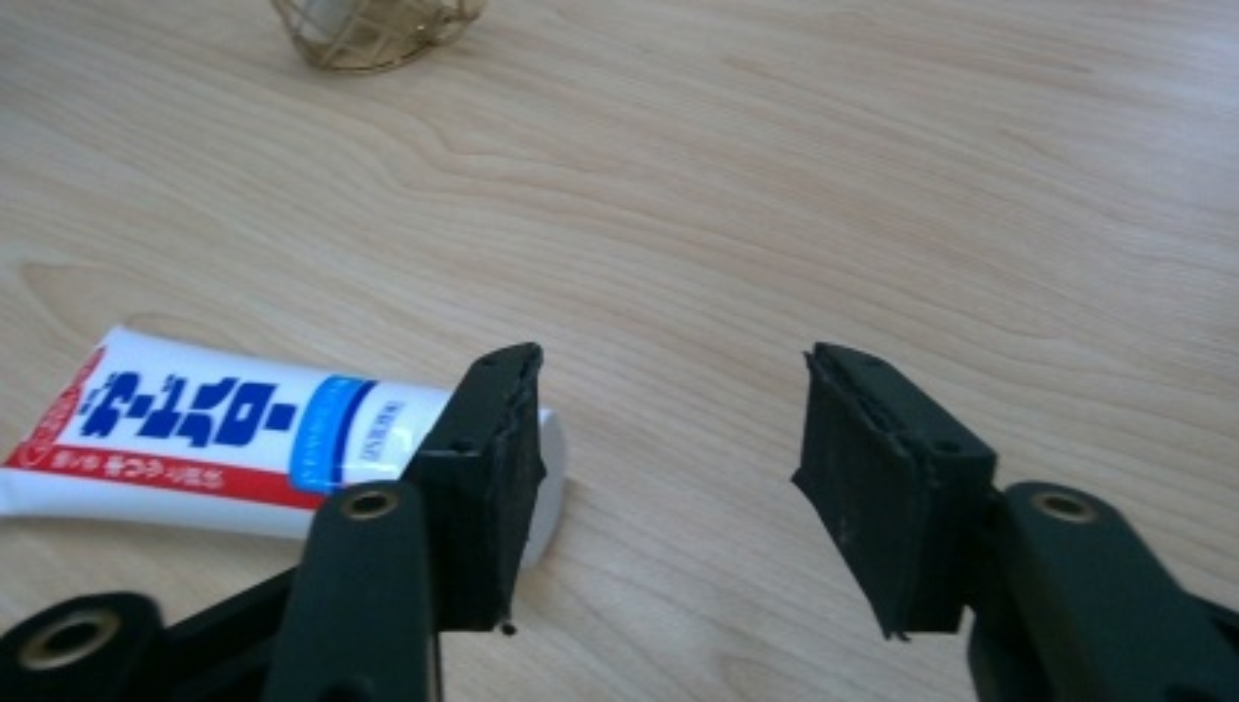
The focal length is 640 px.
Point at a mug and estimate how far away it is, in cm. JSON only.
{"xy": [378, 33], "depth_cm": 27.7}
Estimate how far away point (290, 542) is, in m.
0.167
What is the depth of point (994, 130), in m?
0.247
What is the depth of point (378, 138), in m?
0.261
